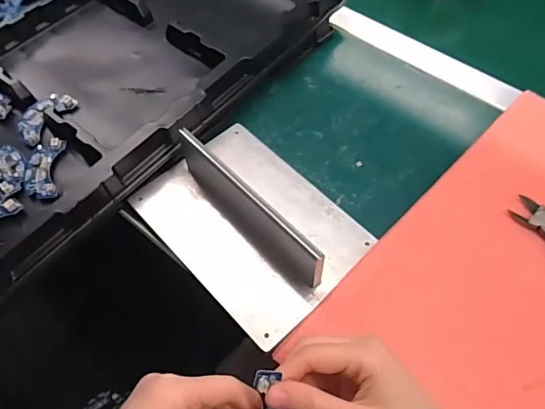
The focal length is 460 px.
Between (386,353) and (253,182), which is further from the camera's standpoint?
(253,182)

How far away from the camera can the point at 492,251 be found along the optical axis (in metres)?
0.389

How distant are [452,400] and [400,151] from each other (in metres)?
0.242

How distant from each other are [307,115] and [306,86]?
1.76 inches

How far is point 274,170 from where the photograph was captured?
45.0cm

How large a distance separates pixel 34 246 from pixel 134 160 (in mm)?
112

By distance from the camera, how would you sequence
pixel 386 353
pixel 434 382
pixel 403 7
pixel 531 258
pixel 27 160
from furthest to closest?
pixel 403 7 > pixel 27 160 > pixel 531 258 > pixel 434 382 > pixel 386 353

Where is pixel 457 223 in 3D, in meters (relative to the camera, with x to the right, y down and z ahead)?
(0.166, 0.017, 0.406)

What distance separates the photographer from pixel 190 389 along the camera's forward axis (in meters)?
0.268

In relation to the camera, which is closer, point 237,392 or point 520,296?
point 237,392

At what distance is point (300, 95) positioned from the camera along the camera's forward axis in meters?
0.519

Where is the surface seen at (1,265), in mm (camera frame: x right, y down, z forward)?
(-217, 49, 368)

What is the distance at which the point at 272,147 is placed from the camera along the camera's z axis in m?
0.477

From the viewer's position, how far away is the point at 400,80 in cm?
52.6

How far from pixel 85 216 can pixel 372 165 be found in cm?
27.7

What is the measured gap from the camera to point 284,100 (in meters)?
0.515

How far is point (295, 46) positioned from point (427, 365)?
14.47 inches

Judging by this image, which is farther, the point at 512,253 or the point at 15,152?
the point at 15,152

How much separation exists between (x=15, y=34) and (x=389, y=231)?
1.542ft

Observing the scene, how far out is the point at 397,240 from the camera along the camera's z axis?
1.302 feet

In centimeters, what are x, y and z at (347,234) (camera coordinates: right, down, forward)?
(6.8, 2.7, 40.9)

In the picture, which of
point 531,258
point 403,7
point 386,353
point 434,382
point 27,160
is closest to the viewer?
point 386,353

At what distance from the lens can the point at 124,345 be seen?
2.301 feet
